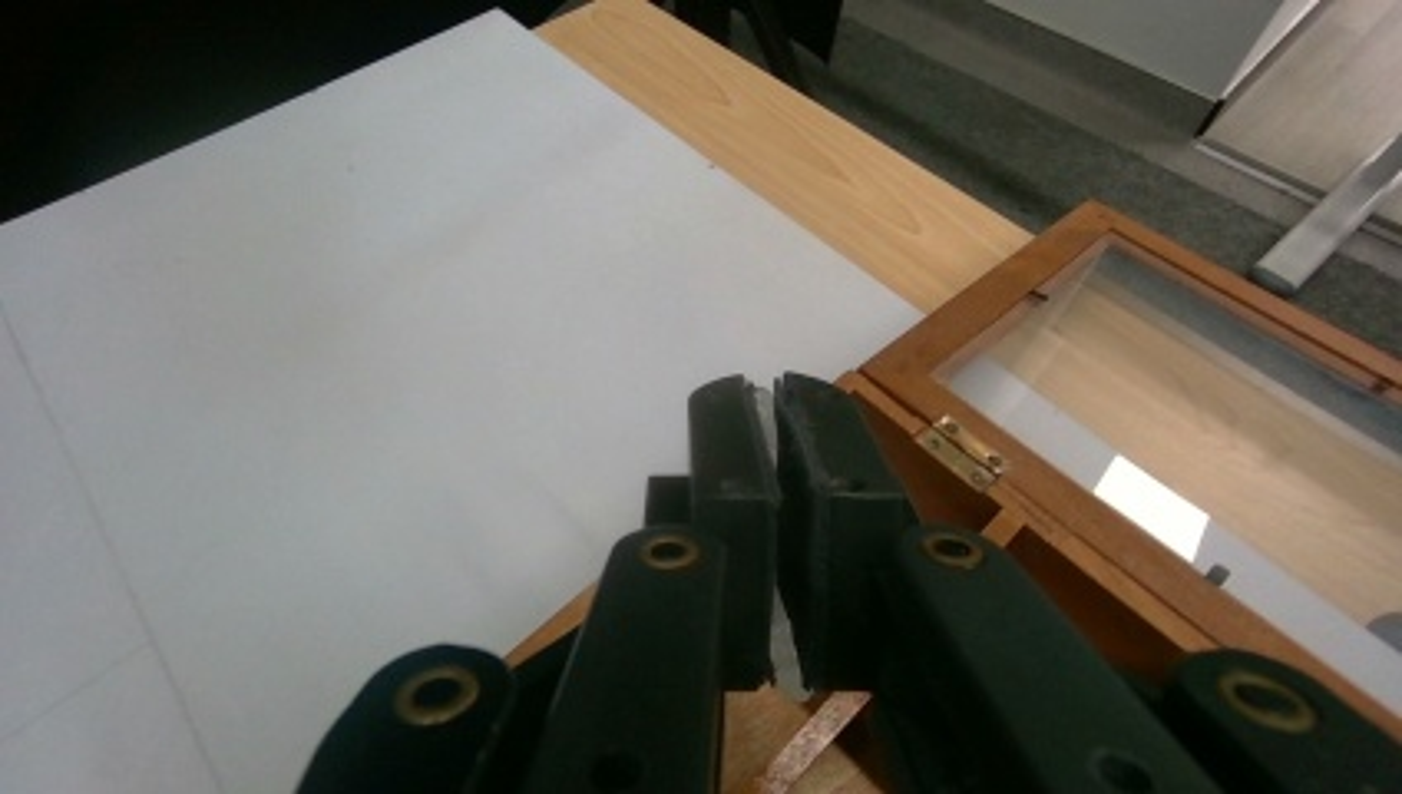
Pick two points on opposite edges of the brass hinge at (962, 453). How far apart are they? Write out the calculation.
True span ≈ 2.4 cm
Edge pixels: (929, 426), (993, 479)
Span in the image = sqrt((993 - 929)^2 + (479 - 426)^2) = 83 px
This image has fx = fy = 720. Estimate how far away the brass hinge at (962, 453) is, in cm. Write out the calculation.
Depth = focal length * true span / span in the image = 720 * 2.4 / 83 = 20.8 cm
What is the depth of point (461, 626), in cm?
23.9
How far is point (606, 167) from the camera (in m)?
0.364
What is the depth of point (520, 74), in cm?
40.6
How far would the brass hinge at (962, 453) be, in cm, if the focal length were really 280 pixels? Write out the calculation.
Depth = focal length * true span / span in the image = 280 * 2.4 / 83 = 8.1 cm
